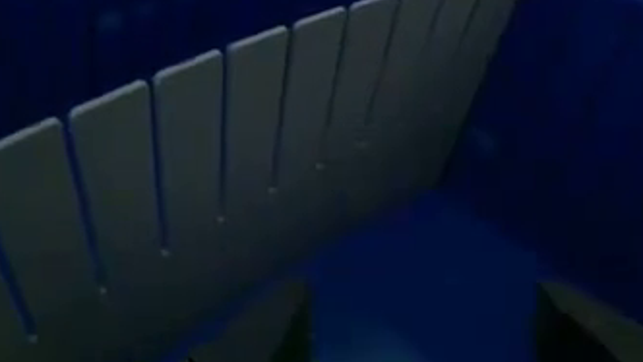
- For this photo, is the spot at (x=270, y=181) or the spot at (x=10, y=335) closer to the camera?
- The spot at (x=10, y=335).
- For this photo, is the spot at (x=618, y=339) or the spot at (x=2, y=120) closer to the camera?
- The spot at (x=618, y=339).
- For this photo, is the spot at (x=66, y=95) or the spot at (x=642, y=159) closer to the camera?
- The spot at (x=642, y=159).
- Camera-to-spot at (x=459, y=39) range?
- 345 millimeters.
